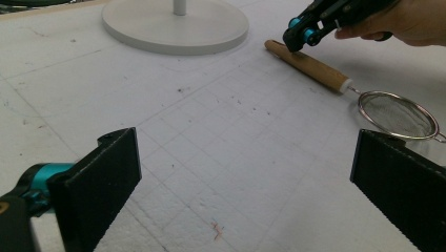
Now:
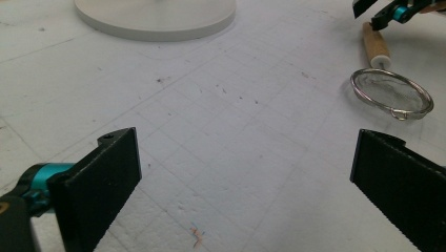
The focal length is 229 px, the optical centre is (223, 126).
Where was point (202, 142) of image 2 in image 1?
[220, 147]
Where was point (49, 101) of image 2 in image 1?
[82, 105]
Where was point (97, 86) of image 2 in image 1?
[124, 93]
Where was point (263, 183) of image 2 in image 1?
[276, 186]
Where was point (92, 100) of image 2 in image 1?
[119, 105]
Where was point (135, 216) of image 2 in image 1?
[161, 210]
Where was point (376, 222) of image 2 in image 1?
[380, 225]
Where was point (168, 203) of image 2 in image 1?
[191, 199]
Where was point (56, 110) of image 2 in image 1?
[88, 113]
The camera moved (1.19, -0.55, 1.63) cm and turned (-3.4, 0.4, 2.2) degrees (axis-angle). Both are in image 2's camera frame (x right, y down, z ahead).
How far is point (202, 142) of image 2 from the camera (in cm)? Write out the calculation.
Match in image 1: (220, 147)
Lens distortion: small
With the camera's turn undone = (220, 147) rotated by (3.4, -0.4, -2.2) degrees = (219, 133)
Parallax in x = 219 - 202 = 17 px
Pixels from centre = 219 - 223 = -4 px
Depth = (focal length × move right - pixels from centre × move ahead) / parallax = (229 × 1.19 - (-4) × 1.63) / 17 = (272.51 - (-6.52)) / 17 = 279.03 / 17 = 16.4 cm
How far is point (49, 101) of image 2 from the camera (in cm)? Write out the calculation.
Match in image 1: (82, 105)
Lens distortion: small
With the camera's turn undone = (82, 105) rotated by (3.4, -0.4, -2.2) degrees = (78, 97)
Parallax in x = 78 - 49 = 29 px
Pixels from centre = 78 - 223 = -145 px
Depth = (focal length × move right - pixels from centre × move ahead) / parallax = (229 × 1.19 - (-145) × 1.63) / 29 = (272.51 - (-236.35)) / 29 = 508.86 / 29 = 17.5 cm
